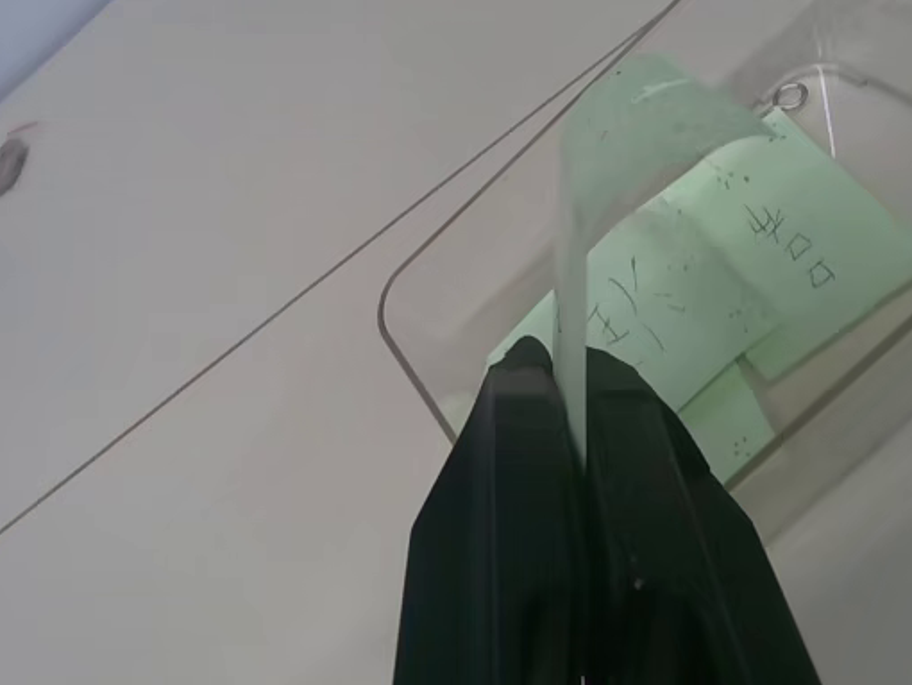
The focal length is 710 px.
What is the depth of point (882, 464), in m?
0.145
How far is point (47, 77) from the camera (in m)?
0.473
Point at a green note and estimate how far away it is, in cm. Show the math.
Pixel: (723, 419)
Opposite edges: (706, 386), (749, 459)
Apparent span = √((749 - 706)² + (459 - 386)²) = 85 px
Physical span ≈ 2.0 cm
Depth = focal length × physical span / apparent span = 710 × 2.0 / 85 = 16.7 cm
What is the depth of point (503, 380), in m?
0.079
